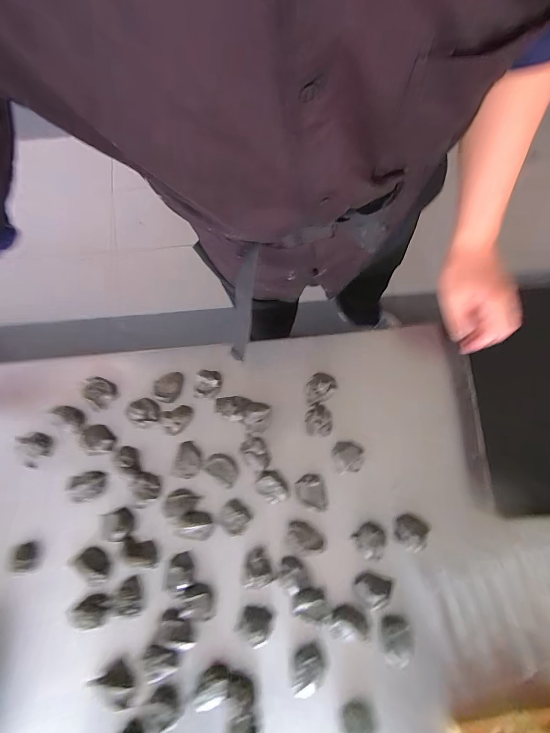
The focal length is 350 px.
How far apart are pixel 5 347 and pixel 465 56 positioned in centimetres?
140.8

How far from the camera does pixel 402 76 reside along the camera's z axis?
7.92 inches

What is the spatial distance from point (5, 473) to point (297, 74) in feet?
2.40

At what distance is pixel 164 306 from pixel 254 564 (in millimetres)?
1243

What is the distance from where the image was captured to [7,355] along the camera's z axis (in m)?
1.17

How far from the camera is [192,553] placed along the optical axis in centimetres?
56.6

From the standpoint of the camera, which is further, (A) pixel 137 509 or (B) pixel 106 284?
(B) pixel 106 284

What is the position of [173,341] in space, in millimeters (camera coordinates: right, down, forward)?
(-447, -109, 1522)

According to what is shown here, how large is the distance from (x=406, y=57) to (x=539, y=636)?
0.71 meters

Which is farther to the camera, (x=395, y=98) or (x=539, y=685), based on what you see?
(x=539, y=685)

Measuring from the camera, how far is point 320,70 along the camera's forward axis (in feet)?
0.61

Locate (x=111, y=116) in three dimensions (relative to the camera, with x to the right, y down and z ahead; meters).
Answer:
(-0.100, -0.153, 0.212)

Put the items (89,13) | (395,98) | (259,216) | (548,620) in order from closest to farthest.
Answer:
(89,13) < (395,98) < (259,216) < (548,620)

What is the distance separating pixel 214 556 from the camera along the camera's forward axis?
56.8 centimetres

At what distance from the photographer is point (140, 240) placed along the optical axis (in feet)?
4.96

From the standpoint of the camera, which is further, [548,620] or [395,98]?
[548,620]

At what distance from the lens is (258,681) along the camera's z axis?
52.6 cm

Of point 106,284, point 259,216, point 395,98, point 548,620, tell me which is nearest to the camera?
point 395,98

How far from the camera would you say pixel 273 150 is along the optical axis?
0.23 metres

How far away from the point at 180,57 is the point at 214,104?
0.03 m

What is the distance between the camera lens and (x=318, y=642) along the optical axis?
53.7 centimetres

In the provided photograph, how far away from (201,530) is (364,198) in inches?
20.29

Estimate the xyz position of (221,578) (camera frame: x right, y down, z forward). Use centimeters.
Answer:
(-8.6, 34.1, 55.6)
